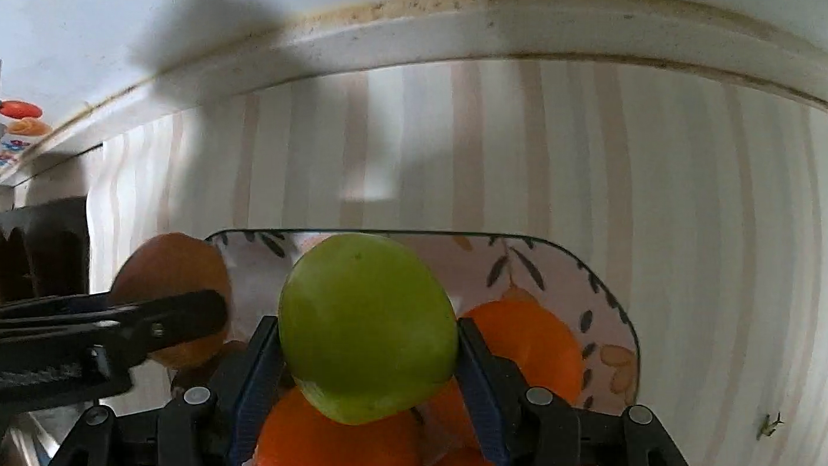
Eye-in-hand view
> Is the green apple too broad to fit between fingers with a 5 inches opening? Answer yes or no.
no
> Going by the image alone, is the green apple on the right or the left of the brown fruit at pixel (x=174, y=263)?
right
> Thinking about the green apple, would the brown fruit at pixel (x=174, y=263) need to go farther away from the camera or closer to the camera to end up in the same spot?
closer
